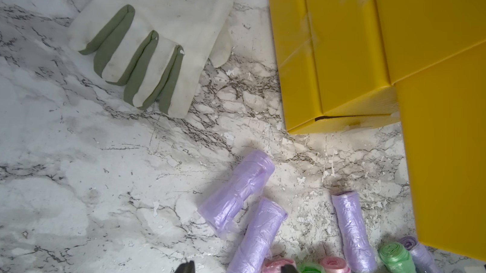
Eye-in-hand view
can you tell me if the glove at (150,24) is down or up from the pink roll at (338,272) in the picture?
up
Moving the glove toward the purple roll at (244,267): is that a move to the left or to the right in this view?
right
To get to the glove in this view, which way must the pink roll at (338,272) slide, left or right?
left
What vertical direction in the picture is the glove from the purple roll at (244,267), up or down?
up
